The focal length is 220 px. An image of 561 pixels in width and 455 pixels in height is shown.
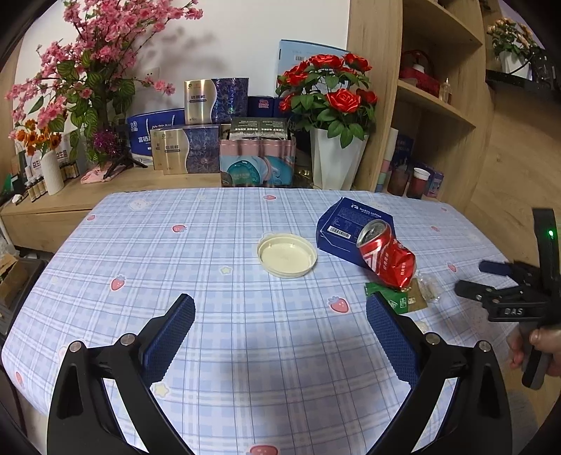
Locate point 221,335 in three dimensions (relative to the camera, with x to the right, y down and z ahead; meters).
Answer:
(-0.066, 0.117, 0.221)

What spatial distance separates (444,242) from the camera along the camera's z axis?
0.424 m

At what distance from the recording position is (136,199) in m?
0.461

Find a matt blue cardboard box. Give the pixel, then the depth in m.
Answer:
(345, 224), 0.366 m

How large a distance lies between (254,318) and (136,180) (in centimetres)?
67.6

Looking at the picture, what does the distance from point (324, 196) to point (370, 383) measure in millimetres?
444

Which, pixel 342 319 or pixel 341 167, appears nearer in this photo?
pixel 342 319

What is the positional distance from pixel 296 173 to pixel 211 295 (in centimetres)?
56.9

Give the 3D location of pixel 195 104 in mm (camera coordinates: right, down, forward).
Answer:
(-273, -422, 579)

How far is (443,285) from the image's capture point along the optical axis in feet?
0.998

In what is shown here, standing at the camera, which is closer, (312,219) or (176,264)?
(176,264)

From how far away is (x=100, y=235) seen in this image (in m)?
0.334

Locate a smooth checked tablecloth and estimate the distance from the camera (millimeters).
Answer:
[217, 336], 219 millimeters

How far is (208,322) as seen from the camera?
232mm

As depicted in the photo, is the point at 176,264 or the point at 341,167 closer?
the point at 176,264

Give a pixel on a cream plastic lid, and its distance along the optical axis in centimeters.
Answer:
(286,256), 34.2 centimeters

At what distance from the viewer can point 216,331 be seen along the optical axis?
0.224 m

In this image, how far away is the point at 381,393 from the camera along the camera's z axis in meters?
0.166

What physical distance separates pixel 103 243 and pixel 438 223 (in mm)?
829

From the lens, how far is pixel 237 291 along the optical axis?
0.277m
